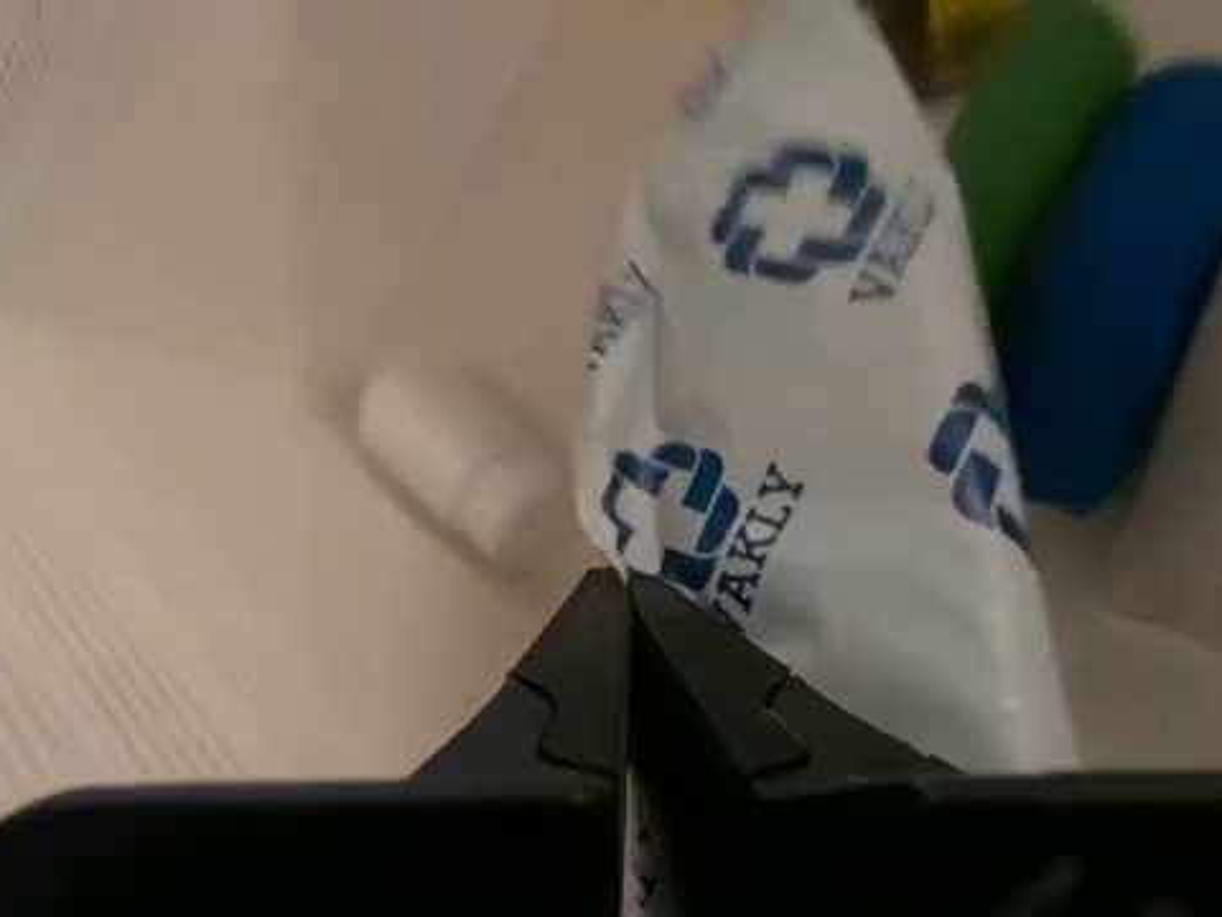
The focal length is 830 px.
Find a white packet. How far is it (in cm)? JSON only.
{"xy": [800, 472], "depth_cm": 11.4}
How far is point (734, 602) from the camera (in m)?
0.111
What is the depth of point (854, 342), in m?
0.117
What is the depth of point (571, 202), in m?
0.298
